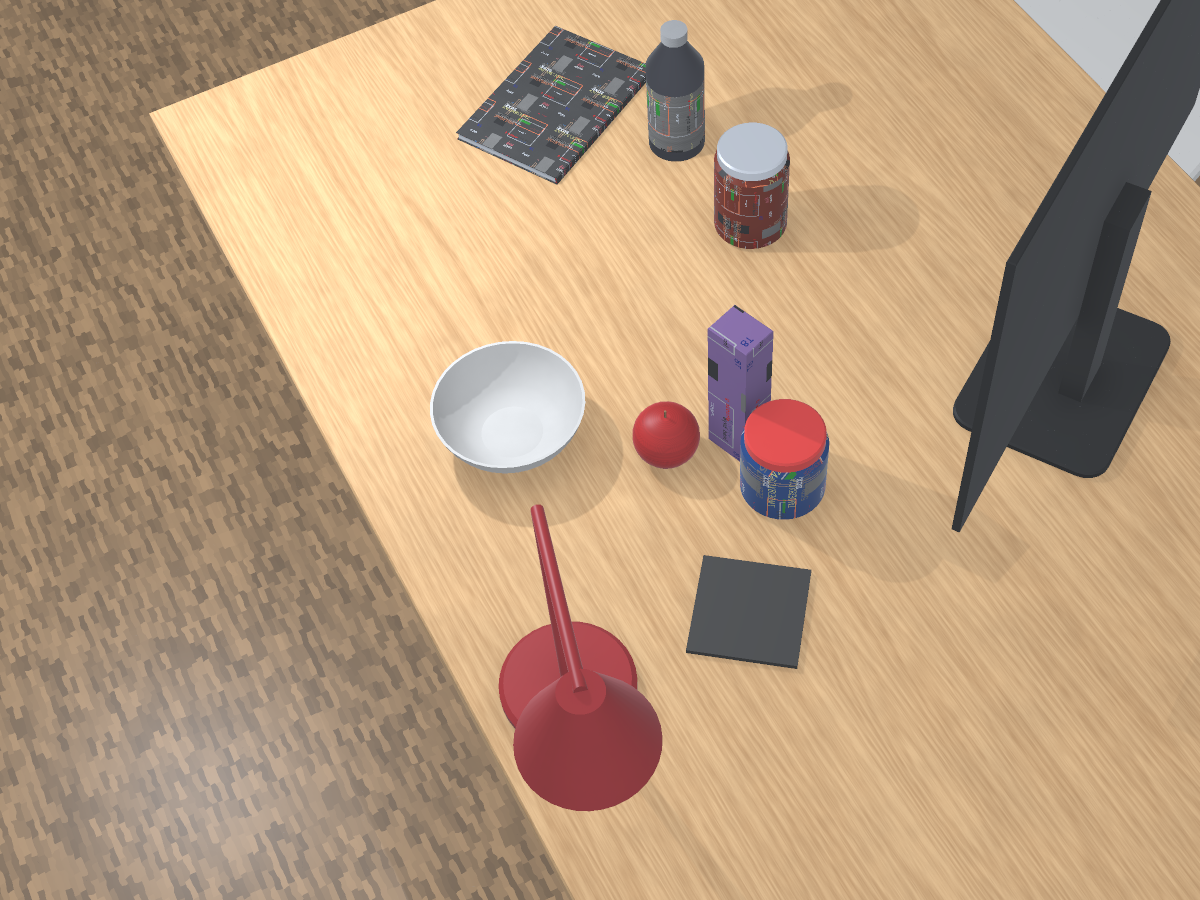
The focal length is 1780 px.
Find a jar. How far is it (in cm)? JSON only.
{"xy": [784, 459], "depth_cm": 173.2}
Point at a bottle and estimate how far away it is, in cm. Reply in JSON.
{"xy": [675, 95], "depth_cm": 200.7}
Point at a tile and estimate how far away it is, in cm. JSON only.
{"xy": [749, 611], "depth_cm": 174.7}
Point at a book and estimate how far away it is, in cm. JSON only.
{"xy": [554, 104], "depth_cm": 214.3}
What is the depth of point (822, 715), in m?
1.687
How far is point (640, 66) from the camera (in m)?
2.171
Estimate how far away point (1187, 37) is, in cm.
165.4
